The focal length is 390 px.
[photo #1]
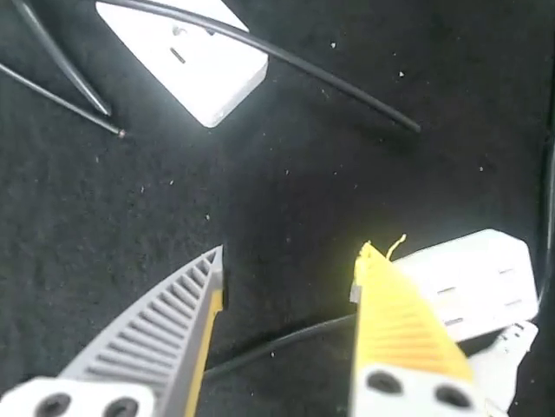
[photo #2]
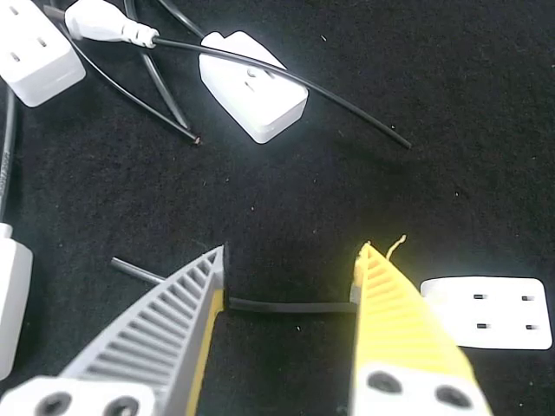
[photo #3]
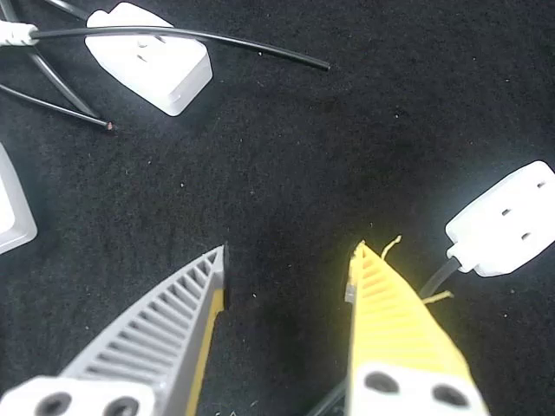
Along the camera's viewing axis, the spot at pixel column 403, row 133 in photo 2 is 20.5 cm out.
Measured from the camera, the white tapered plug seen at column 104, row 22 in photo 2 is 17.9 cm away.
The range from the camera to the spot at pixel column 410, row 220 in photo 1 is 14.8 cm.
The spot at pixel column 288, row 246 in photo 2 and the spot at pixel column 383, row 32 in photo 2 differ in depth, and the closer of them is the spot at pixel column 288, row 246 in photo 2.
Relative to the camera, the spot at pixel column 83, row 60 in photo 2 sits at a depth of 18.6 cm.
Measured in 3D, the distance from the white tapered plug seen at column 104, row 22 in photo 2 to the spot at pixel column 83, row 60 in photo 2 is 2.1 cm.
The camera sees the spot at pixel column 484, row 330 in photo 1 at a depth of 13.6 cm.
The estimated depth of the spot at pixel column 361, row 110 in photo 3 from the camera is 18.7 cm.
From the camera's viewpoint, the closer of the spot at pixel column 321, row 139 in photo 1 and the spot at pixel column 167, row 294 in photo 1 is the spot at pixel column 167, row 294 in photo 1.
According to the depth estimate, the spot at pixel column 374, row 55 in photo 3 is 19.7 cm from the camera.
